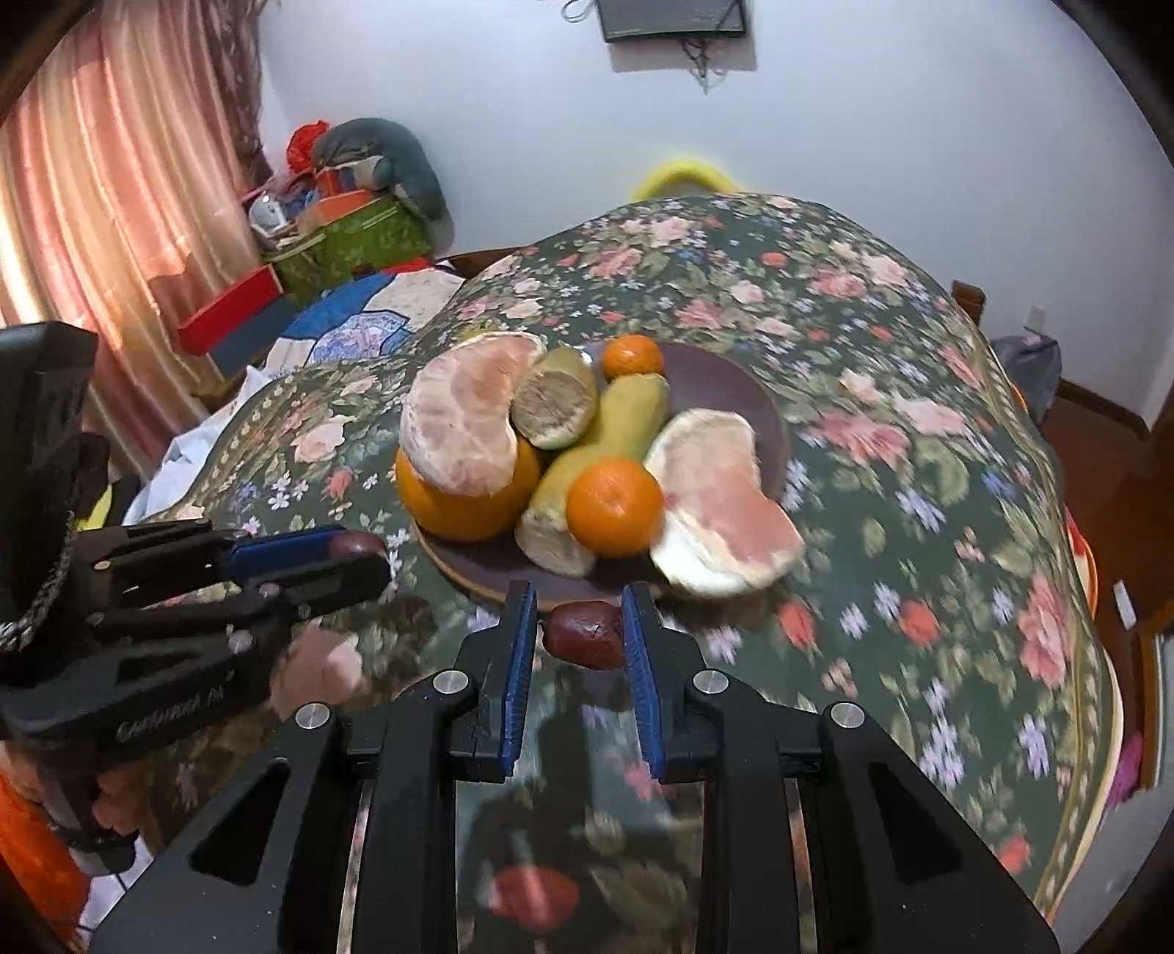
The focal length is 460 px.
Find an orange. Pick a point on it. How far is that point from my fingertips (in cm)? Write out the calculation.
Where the fingertips would meet: pixel (577, 612), depth ≈ 12.9 cm
Orange: pixel (613, 501), depth ≈ 14.9 cm
Forward = object depth − fingertip depth = 14.9 − 12.9 = 2.0 cm
Right of the fingertips ≈ 1.2 cm
Down from the fingertips ≈ -3.2 cm
Distance = √(forward² + right² + down²) = √(2.0² + 1.2² + (-3.2)²) = 4.0 cm
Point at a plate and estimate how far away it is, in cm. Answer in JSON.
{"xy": [703, 379], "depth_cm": 24.7}
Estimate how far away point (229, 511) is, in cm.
24.1
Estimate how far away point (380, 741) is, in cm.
6.1
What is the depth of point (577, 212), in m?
1.31
